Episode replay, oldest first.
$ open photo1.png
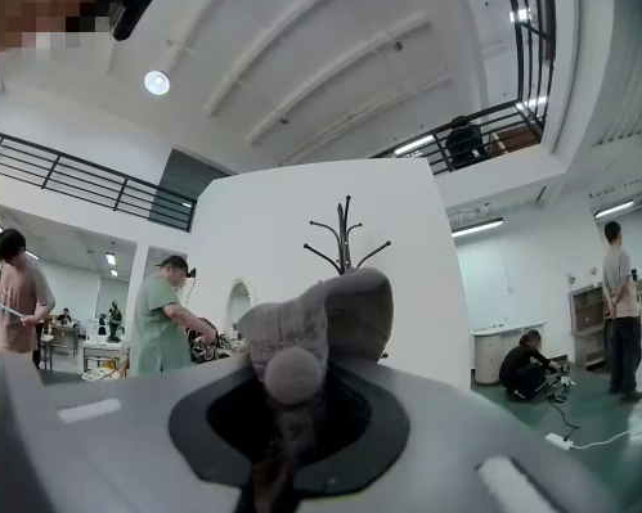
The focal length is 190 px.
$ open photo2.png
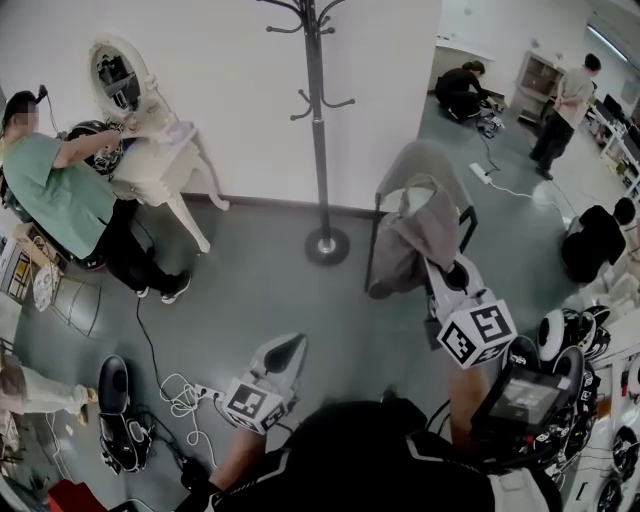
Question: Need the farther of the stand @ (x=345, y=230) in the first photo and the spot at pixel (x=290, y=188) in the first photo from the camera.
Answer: the spot at pixel (x=290, y=188) in the first photo

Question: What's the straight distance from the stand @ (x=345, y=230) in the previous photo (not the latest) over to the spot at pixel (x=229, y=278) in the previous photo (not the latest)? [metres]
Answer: 1.62 meters

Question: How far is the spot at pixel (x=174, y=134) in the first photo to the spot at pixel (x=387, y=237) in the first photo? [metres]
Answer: 5.91 meters

